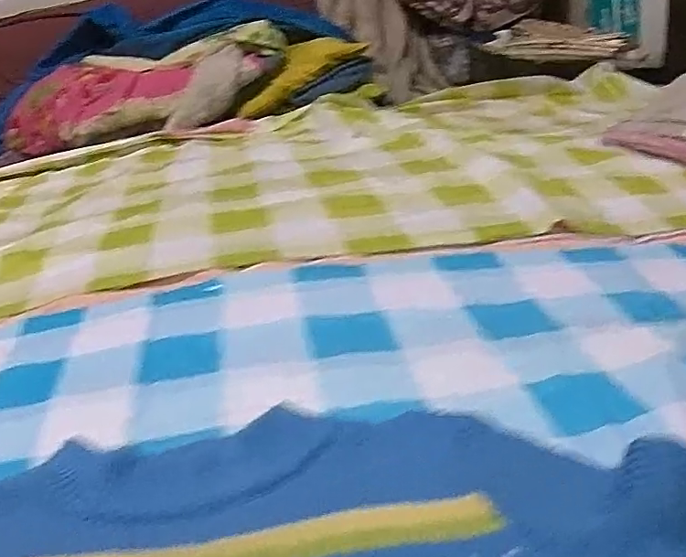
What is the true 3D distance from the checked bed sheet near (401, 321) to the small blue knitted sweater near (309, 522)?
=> around 20.6 cm
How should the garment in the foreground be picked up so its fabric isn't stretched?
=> Gently, supporting it with both hands.
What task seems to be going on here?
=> A garment seems to be laid out flat on a bed, probably for folding.
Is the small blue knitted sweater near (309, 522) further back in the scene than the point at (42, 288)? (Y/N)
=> N
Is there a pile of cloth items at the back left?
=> Yes, there is.
